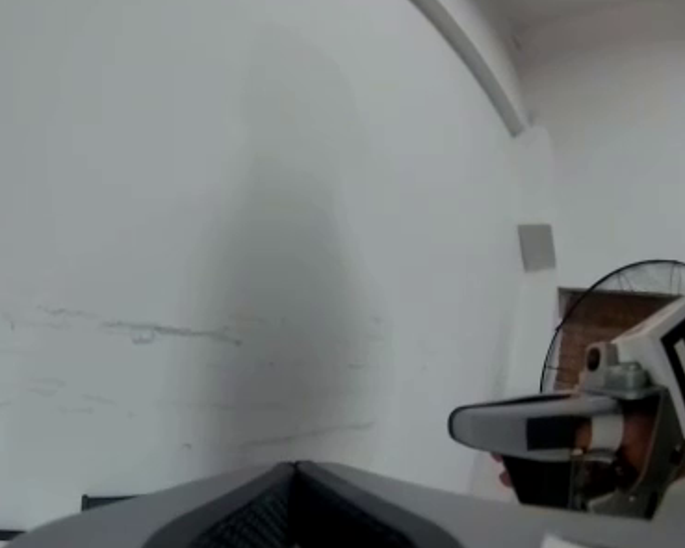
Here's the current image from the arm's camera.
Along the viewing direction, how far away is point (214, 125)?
0.326 m
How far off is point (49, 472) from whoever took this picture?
0.147 m
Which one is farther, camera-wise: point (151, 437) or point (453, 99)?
Point (453, 99)
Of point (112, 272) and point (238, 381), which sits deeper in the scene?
Point (238, 381)
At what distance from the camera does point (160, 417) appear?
0.249 m
